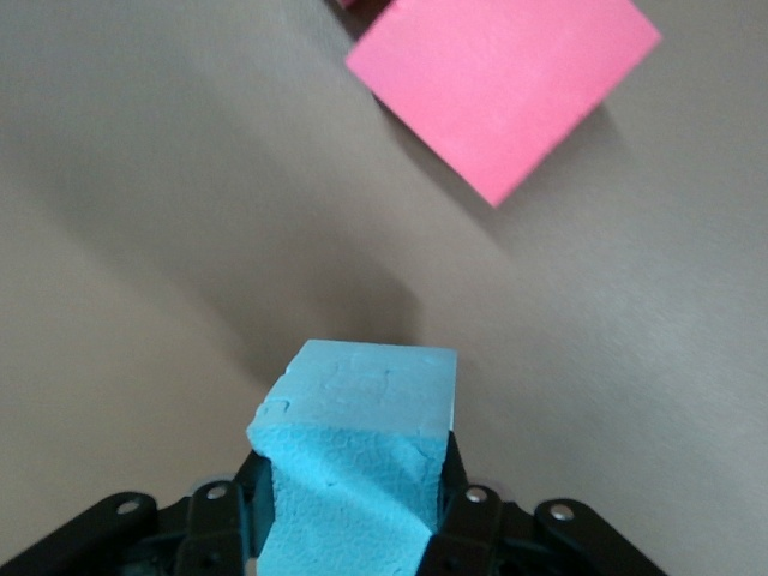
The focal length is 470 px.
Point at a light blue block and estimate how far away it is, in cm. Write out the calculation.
Location: (355, 420)
Opposite edges: (266, 456), (441, 467)
Span in the image = sqrt((441 - 266)**2 + (467 - 456)**2) = 175 px
Actual span ~ 4.8 cm
Depth = focal length * actual span / span in the image = 470 * 4.8 / 175 = 12.9 cm
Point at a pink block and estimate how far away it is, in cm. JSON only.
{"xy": [492, 78], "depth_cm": 12.7}
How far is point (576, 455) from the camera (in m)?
0.22
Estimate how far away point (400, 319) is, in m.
0.21
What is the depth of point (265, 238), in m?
0.21
